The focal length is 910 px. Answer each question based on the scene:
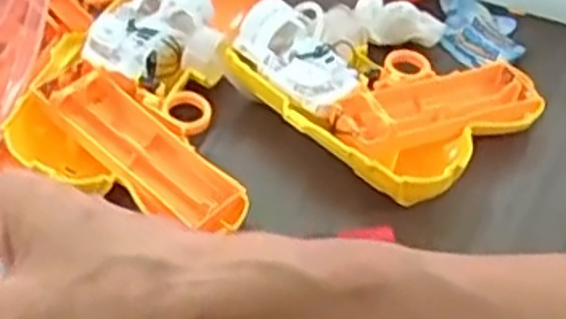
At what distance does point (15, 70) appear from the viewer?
1.590 ft

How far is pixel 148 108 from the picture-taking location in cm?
46.3

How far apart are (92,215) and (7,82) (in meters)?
0.193

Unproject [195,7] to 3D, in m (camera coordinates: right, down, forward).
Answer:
(-0.046, -0.081, 0.501)

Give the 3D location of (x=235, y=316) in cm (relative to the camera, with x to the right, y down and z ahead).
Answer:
(-1.6, 5.2, 30.2)

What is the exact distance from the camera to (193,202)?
440mm

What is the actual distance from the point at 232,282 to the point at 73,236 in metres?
0.055

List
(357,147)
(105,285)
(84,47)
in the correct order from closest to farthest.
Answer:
1. (105,285)
2. (357,147)
3. (84,47)

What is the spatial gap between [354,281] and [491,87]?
223mm

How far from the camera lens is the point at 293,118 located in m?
0.453

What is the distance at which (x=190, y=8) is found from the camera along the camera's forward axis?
50.1 centimetres

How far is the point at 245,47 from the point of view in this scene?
18.82 inches

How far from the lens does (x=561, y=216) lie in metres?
0.463

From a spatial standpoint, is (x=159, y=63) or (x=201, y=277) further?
(x=159, y=63)

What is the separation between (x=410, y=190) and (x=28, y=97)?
0.627ft

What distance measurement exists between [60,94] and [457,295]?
238 mm

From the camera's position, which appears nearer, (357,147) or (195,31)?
(357,147)

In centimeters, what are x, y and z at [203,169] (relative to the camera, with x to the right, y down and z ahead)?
(-3.8, 0.5, 44.6)

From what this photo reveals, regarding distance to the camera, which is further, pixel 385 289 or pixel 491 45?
pixel 491 45

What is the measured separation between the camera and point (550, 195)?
467 millimetres

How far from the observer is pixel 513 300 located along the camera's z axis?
30.8cm

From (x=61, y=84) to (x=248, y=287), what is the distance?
0.209m

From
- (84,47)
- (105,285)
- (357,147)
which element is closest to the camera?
(105,285)
